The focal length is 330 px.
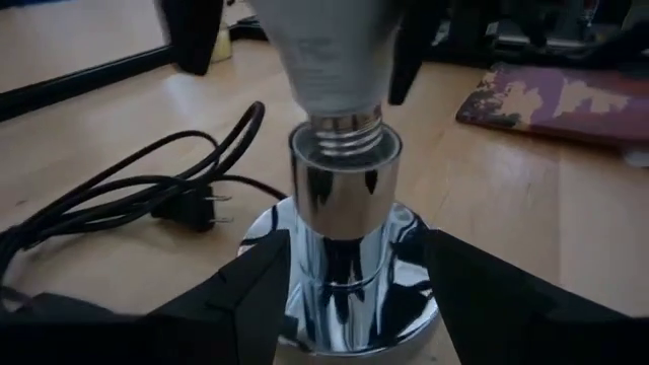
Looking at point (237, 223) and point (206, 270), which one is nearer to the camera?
point (206, 270)

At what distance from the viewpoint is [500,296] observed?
0.217 feet

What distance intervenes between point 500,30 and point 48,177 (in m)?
0.512

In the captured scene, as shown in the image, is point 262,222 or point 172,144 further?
point 172,144

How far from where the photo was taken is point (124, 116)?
330mm

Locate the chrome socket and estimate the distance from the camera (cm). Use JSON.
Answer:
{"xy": [344, 192], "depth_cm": 10.6}

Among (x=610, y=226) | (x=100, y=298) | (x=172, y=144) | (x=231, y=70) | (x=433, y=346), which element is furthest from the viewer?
(x=231, y=70)

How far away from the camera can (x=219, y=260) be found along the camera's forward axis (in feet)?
0.610

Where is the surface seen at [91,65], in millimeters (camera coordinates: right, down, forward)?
(-320, -164, 442)

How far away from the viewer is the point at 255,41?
54.9cm

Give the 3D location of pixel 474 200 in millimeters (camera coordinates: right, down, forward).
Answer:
(96, 9, 213)

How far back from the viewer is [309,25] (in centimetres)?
7.7

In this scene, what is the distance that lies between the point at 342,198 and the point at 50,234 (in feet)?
0.592

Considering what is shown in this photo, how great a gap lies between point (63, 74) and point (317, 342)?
48.0cm

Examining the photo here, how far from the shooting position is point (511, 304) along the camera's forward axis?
0.063 metres

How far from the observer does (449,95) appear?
0.344 meters

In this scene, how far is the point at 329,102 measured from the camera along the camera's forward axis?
0.302 feet

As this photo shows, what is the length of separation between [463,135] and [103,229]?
0.901 feet
